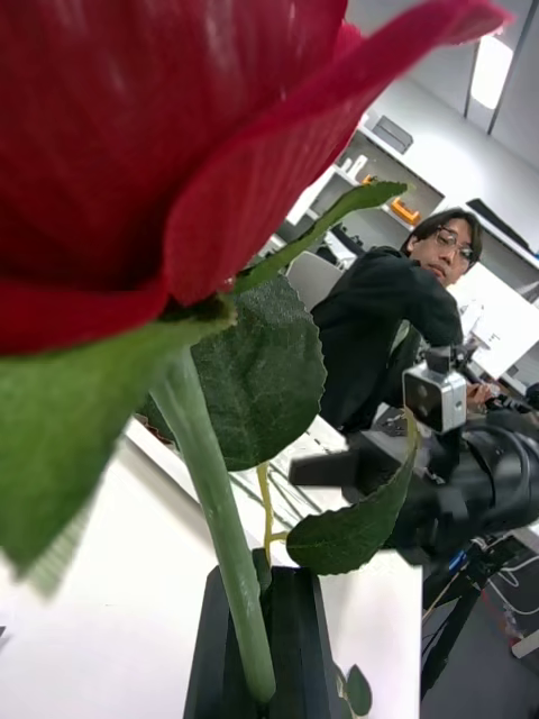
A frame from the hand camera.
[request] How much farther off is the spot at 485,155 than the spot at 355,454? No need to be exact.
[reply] About 434 cm.
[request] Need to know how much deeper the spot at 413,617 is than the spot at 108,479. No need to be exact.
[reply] About 16 cm.
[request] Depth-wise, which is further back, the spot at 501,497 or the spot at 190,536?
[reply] The spot at 190,536.
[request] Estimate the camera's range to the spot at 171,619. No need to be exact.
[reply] About 45 cm.
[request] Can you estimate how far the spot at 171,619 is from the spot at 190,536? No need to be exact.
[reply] About 11 cm.
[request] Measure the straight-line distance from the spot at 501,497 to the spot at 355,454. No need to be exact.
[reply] About 11 cm.
